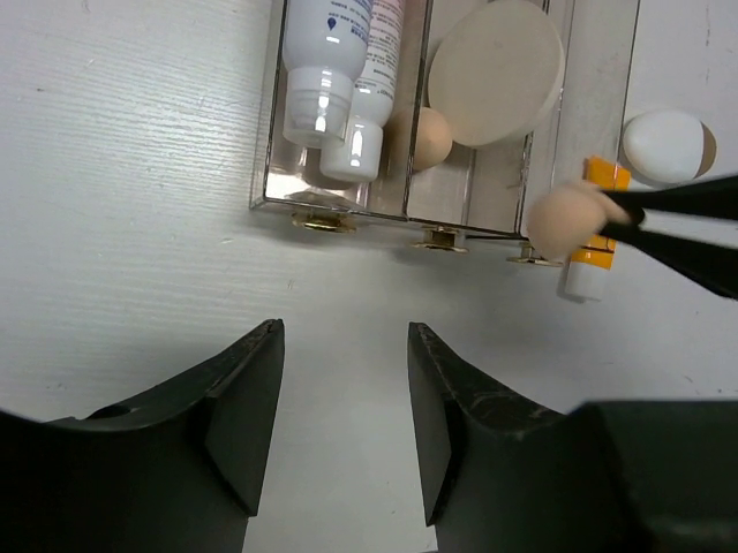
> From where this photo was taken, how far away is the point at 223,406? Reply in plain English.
I'd estimate 0.088 m.
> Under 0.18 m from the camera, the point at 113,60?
no
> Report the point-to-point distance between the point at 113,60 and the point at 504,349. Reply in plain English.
About 0.330 m.
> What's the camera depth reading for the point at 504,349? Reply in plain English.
Approximately 0.363 m.
